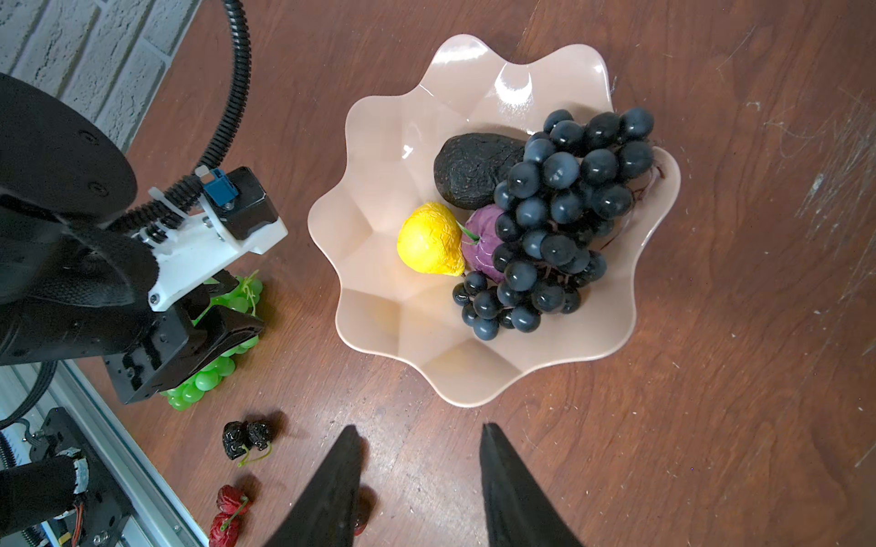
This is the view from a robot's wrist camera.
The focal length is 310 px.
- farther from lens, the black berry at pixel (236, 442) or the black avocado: black berry
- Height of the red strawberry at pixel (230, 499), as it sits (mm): 25
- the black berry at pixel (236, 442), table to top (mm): 26
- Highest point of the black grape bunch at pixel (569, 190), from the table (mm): 109
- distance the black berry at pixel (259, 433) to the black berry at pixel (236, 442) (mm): 28
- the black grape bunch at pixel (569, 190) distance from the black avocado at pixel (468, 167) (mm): 79
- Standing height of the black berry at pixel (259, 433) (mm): 22
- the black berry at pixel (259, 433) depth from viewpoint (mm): 296
